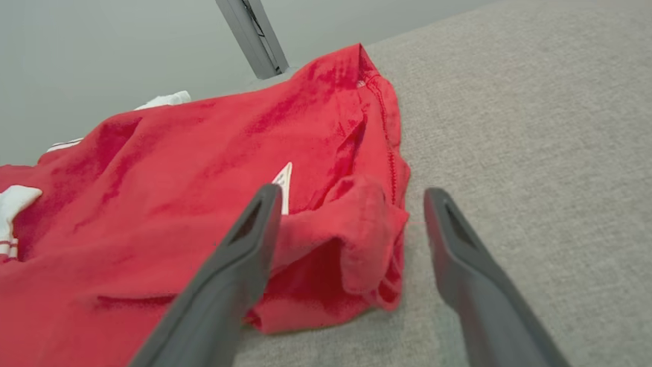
What is the distance between the camera and point <243, 36>?
A. 1214 mm
B. 610 mm
Answer: B.
Compute the depth of point <174, 353> in camera coordinates.
A. 12 mm
B. 21 mm
C. 36 mm
D. 62 mm
Answer: D.
What's the distance to point <175, 42> from the camera position?
A. 356 mm
B. 610 mm
C. 208 mm
Answer: B.
What is the depth value of point <343, 164>?
A. 23 mm
B. 47 mm
C. 200 mm
D. 97 mm
Answer: C.
